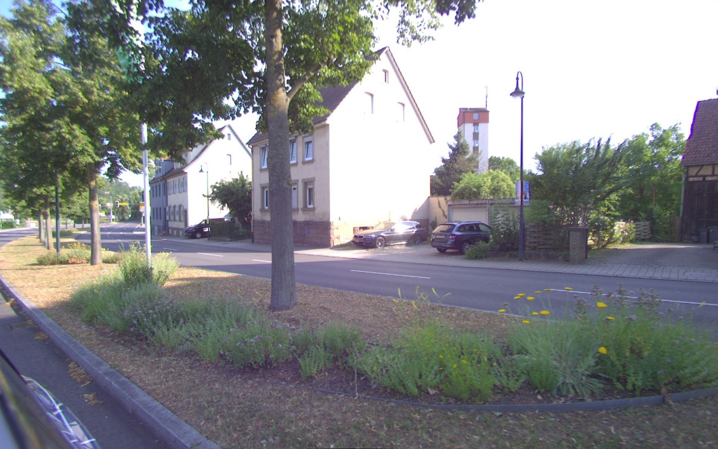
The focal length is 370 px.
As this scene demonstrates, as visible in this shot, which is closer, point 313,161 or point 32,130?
point 32,130

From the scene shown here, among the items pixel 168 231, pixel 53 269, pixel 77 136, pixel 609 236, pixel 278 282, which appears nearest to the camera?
pixel 278 282

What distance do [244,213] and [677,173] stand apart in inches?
1427

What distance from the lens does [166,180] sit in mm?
45279

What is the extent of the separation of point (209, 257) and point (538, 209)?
15.2m

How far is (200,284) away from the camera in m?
8.95

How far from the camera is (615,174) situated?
16.6 m

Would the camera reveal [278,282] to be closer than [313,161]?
Yes

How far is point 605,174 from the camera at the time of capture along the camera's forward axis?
17046 millimetres

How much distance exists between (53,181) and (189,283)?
8725mm

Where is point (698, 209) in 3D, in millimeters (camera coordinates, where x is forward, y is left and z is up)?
(23750, -21976, 852)

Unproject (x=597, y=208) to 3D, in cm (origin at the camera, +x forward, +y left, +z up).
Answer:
(1603, -1046, 60)

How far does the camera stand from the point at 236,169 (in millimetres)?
41832

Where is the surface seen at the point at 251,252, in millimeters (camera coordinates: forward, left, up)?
(22862, 6242, -1743)

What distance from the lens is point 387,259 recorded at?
16.4 m

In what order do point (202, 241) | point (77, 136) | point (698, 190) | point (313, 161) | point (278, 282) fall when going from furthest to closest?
point (202, 241) → point (698, 190) → point (313, 161) → point (77, 136) → point (278, 282)

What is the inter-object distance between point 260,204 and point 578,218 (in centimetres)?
1991

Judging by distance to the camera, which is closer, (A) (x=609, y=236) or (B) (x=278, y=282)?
(B) (x=278, y=282)

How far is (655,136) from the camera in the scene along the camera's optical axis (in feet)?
106

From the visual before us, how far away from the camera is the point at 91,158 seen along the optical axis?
11.6m

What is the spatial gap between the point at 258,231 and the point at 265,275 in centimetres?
1635

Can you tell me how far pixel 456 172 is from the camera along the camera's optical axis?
4965cm

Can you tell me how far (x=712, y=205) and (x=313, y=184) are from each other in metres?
24.7
